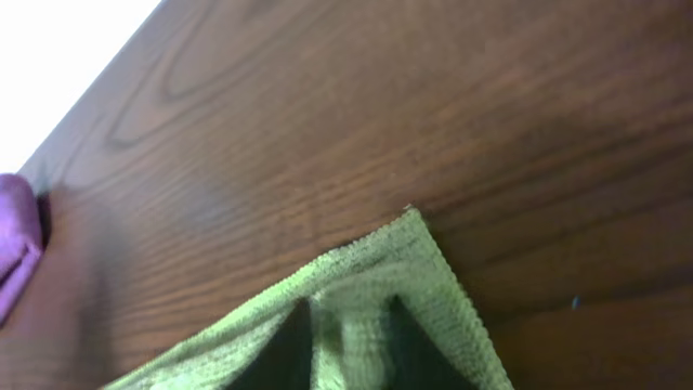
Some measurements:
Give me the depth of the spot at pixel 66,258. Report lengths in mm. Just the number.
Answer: 314
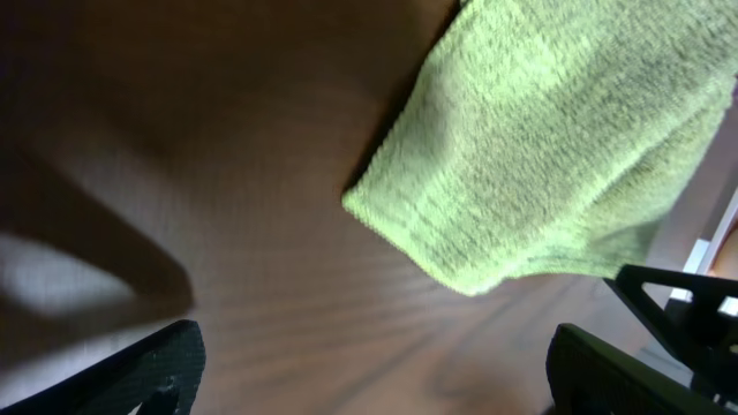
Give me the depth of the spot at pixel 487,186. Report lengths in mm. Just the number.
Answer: 150
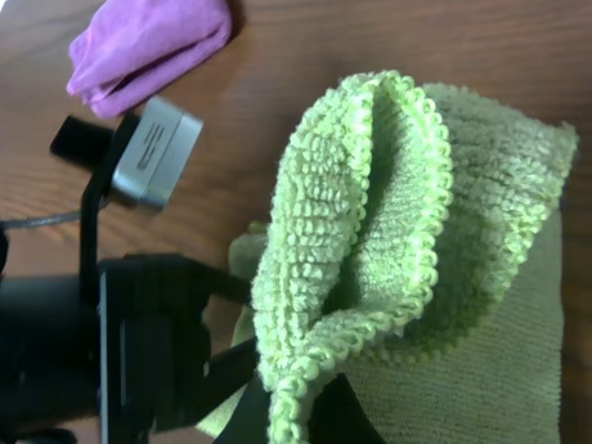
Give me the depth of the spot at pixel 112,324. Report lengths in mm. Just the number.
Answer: 125
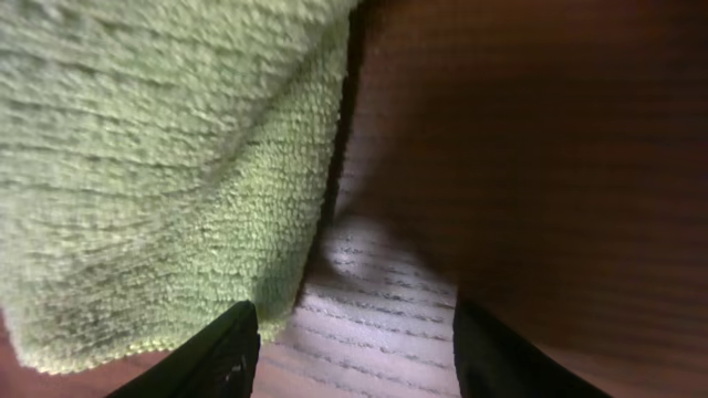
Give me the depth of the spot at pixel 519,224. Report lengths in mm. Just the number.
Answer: 86
